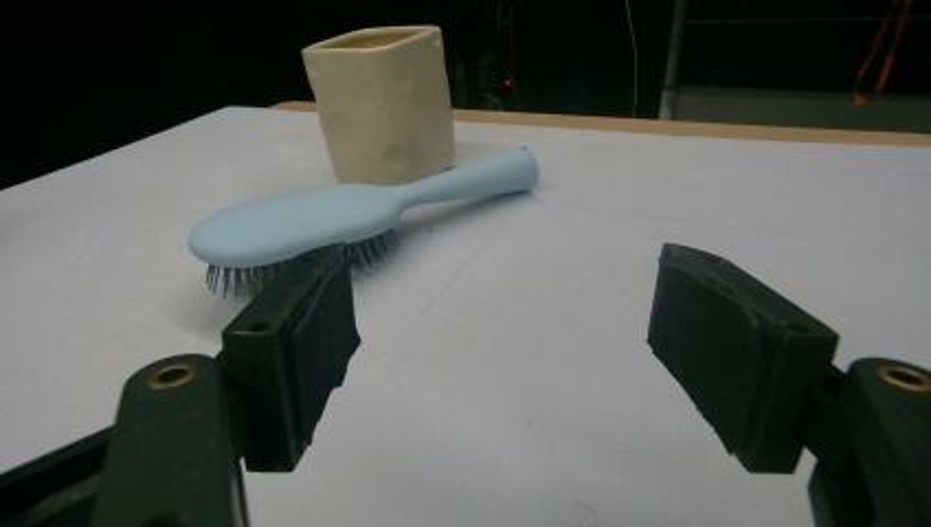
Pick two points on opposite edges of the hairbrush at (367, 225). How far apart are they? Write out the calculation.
True size: about 5.2 cm
Edges: (359, 184), (376, 266)
Apparent size = sqrt((376 - 359)^2 + (266 - 184)^2) = 84 px
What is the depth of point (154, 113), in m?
0.857
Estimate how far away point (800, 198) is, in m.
0.297
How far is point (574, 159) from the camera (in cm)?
39.0
